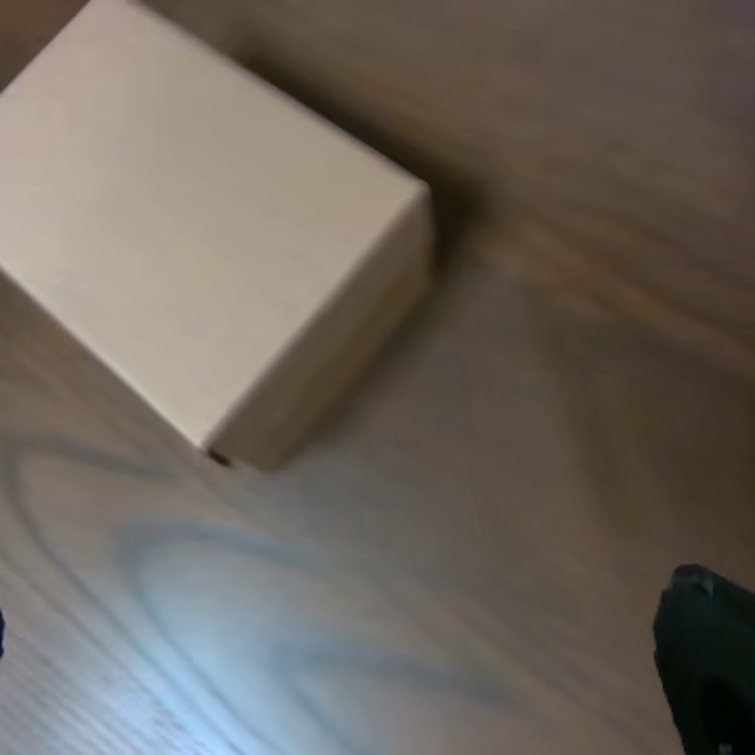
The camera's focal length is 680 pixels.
**What advance is still needed to bring the fingertips level with the box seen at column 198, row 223 in millimetres?**
roughly 206 millimetres

**What planar nudge makes the fingers point straight at the box in millimetres?**
left: 51 millimetres, then up: 12 millimetres

